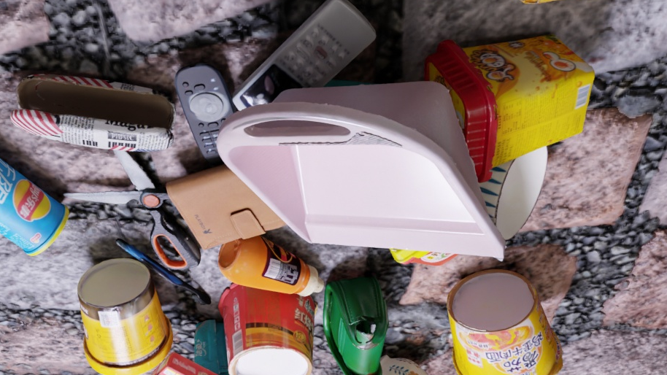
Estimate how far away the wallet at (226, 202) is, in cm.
75.3
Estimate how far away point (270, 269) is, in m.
0.809
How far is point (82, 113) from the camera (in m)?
0.640
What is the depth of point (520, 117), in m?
0.579
